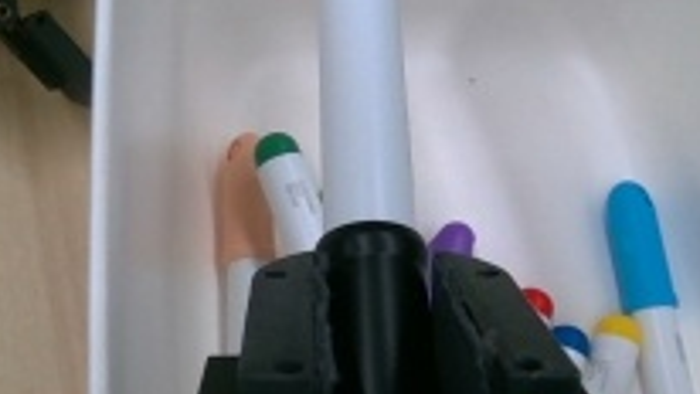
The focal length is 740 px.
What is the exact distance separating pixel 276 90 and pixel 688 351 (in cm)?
16.6

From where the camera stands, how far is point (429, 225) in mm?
260

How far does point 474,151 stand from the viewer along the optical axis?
27.4 cm

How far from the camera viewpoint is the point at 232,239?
234mm

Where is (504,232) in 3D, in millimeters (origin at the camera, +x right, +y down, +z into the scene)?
(54, 13, 262)

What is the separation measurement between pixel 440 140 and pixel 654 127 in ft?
0.25

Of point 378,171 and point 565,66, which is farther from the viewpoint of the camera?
point 565,66

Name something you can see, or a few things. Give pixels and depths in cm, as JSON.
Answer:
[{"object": "white marker", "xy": [365, 73], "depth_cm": 11.9}]

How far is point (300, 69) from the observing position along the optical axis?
10.77 inches

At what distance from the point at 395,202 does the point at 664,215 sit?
19.0 centimetres

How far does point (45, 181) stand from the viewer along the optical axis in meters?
0.25

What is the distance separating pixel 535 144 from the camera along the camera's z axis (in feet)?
0.91

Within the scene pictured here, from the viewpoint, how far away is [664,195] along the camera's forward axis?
0.27m

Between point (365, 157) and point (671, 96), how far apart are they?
0.631 feet

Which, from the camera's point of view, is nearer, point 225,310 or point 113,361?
point 113,361

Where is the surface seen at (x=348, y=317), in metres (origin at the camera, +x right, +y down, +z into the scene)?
(0.000, 0.016, 0.095)

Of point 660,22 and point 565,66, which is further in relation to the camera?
point 565,66

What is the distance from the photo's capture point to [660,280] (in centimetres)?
24.5
